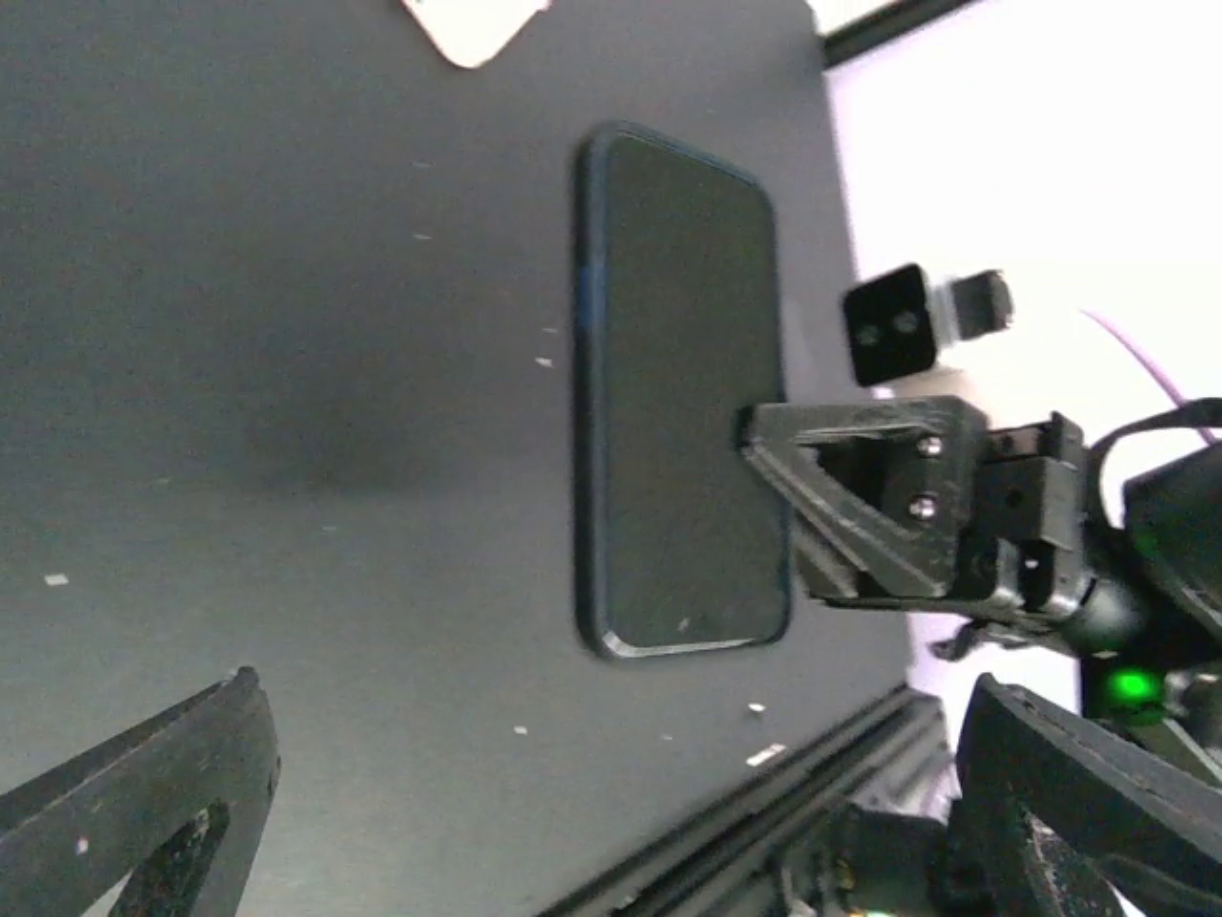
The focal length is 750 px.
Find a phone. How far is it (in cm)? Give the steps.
Pixel: (680, 530)
Opposite edges: (678, 141), (684, 651)
Apparent size = sqrt((684 - 678)^2 + (651 - 141)^2) = 510 px
Physical size ≈ 14.6 cm
Depth = focal length * physical size / apparent size = 750 * 14.6 / 510 = 21.5 cm
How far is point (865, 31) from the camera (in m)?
0.834
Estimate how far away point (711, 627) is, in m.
0.206
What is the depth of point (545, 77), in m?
0.379
